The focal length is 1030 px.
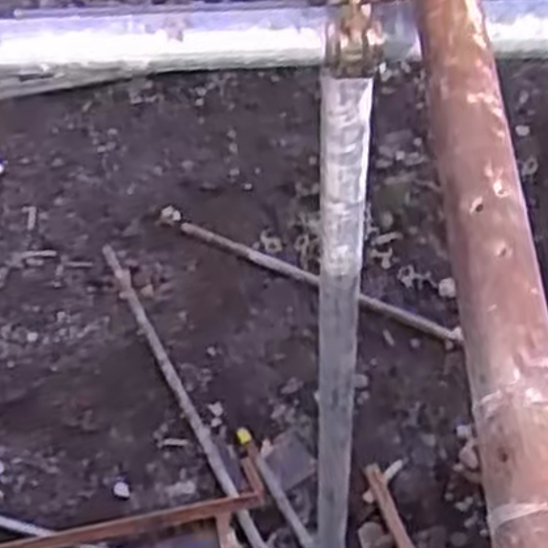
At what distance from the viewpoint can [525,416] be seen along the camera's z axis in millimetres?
519

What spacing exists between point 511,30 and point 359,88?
182mm

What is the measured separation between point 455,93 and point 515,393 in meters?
0.228

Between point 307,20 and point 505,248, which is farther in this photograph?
point 307,20

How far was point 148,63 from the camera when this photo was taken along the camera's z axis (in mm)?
836

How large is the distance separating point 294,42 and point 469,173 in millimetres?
260

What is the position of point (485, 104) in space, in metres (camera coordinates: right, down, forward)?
(0.134, -0.108, 0.658)

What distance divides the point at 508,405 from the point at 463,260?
10.1 centimetres

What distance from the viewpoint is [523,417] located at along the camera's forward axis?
1.700 feet

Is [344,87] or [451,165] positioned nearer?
[451,165]

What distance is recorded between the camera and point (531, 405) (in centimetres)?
52.0

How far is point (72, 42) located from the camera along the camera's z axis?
83.5 centimetres

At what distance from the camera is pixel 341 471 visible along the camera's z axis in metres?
1.541

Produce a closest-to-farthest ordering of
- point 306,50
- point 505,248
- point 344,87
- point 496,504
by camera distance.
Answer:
point 496,504 < point 505,248 < point 306,50 < point 344,87

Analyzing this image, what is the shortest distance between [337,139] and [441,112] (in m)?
0.342

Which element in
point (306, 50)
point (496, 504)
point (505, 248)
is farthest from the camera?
point (306, 50)

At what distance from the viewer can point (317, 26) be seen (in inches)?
32.45

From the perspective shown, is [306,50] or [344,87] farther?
[344,87]

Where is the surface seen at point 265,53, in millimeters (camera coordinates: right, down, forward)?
(-7, -178, 830)

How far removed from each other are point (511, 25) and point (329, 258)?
1.339 feet

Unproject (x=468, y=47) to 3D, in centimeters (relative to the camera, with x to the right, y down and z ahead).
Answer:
(12.9, -15.0, 68.8)

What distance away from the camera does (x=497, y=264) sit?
0.582m

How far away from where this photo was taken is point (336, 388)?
1.370 metres
